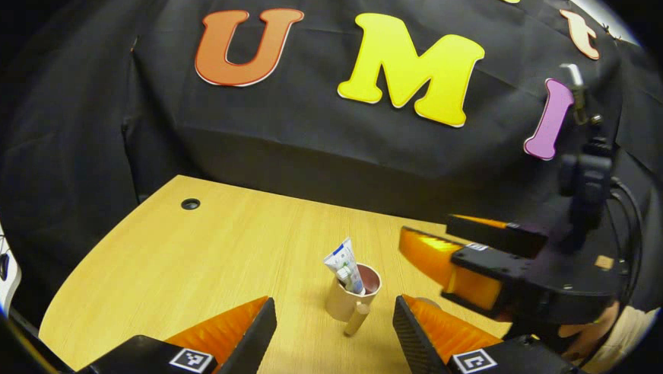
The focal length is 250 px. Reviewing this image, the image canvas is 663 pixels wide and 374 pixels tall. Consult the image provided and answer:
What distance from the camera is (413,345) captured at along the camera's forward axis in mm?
95

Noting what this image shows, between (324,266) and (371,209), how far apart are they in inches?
11.79

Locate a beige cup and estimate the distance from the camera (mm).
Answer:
(350, 295), 317 mm

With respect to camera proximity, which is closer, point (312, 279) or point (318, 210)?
point (312, 279)

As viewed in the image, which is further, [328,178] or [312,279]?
[328,178]

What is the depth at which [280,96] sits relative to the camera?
58.2cm

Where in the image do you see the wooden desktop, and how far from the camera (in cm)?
(212, 259), 42.3 cm

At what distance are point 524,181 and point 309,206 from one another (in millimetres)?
696

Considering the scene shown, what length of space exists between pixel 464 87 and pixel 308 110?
421mm

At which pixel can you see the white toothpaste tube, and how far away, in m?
(341, 263), 0.293 m

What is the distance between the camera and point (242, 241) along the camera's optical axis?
1.622 ft

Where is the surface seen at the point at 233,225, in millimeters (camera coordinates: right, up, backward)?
(-233, -99, -538)

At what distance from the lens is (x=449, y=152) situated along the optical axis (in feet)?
1.97

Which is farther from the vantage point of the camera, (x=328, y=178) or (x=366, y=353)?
(x=328, y=178)

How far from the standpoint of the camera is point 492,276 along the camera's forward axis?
0.425 ft

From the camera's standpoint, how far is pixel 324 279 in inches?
17.77

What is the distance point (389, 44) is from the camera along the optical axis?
1.672 feet

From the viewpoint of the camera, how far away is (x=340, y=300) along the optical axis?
33.6 cm

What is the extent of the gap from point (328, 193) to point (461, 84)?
0.51 meters

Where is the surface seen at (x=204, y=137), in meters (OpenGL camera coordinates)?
(-0.362, 0.165, -0.615)
